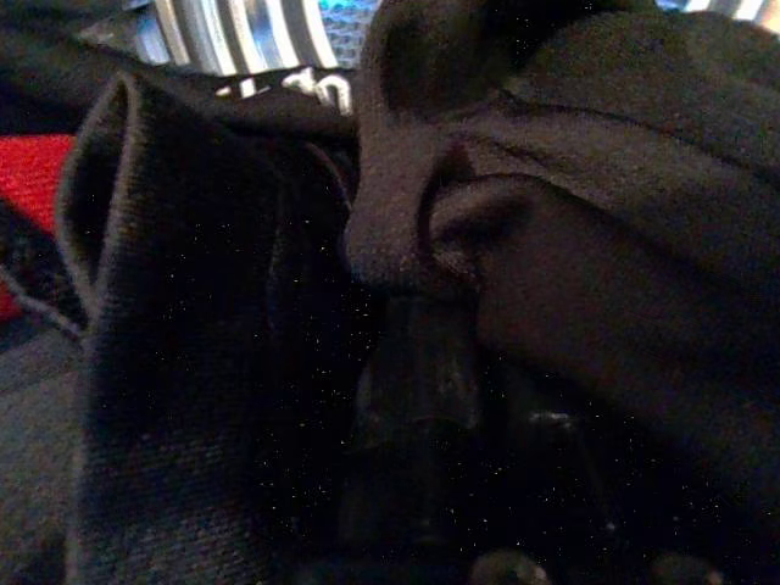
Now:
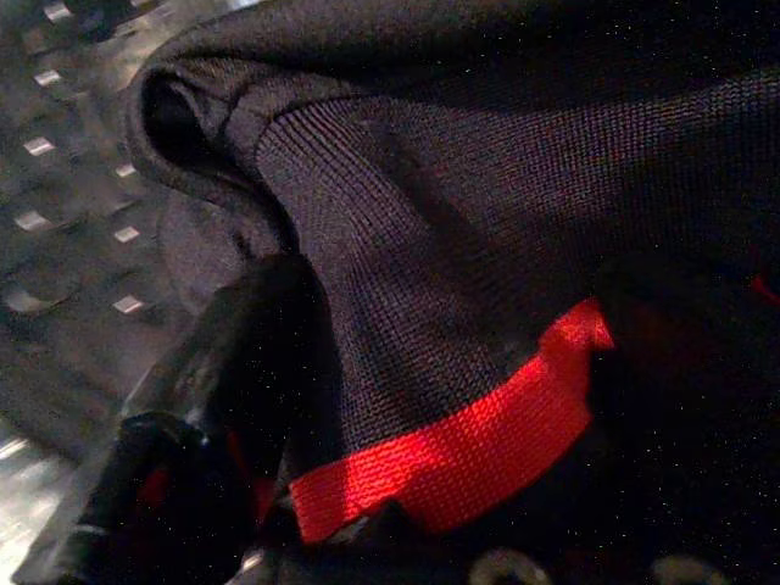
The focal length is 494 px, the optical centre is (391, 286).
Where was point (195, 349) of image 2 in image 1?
on the gripper
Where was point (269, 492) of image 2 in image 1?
on the gripper
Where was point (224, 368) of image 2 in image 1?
on the gripper
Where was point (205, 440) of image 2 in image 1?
on the gripper
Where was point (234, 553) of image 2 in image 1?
on the gripper
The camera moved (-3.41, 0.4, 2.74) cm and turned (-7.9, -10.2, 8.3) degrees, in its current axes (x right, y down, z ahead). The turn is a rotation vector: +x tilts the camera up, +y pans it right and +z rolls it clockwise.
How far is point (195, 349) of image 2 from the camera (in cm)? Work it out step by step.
Same point in image 1: it moves with the camera, so can't triangulate
Estimated depth ≈ 6.5 cm
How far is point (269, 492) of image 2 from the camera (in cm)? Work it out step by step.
Same point in image 1: it moves with the camera, so can't triangulate
Estimated depth ≈ 7.4 cm
